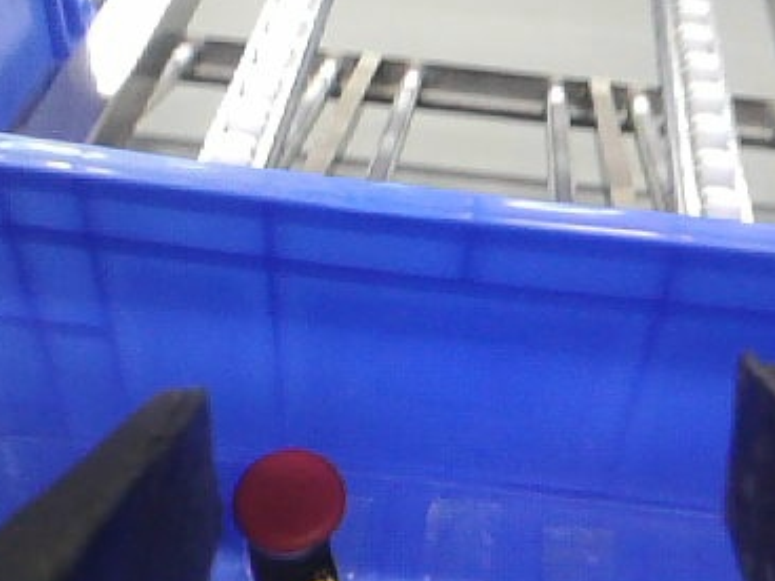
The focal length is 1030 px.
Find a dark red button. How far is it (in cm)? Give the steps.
Position in the image: (291, 493)
Endpoints: (234, 502), (344, 502)
Size in pixels = 344 - 234 = 110 px
Real size ≈ 3.7 cm
Distance = focal length × real size / size in pixels = 1030 × 3.7 / 110 = 34.6 cm
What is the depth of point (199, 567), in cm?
10.9
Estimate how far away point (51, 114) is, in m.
0.597
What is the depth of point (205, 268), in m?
0.371
